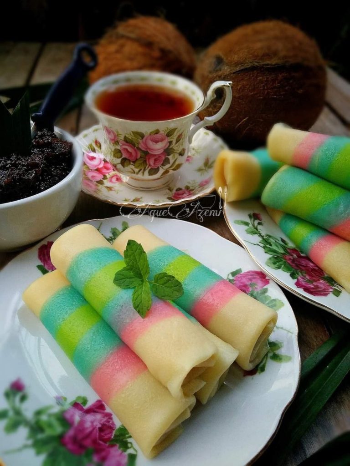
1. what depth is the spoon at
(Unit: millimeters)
484mm
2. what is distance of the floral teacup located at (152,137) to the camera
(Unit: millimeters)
416mm
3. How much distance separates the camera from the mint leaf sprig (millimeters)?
326mm
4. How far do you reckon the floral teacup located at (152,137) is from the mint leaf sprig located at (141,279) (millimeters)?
140mm
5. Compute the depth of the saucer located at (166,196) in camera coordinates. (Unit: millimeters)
448mm
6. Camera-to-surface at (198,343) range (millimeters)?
298mm
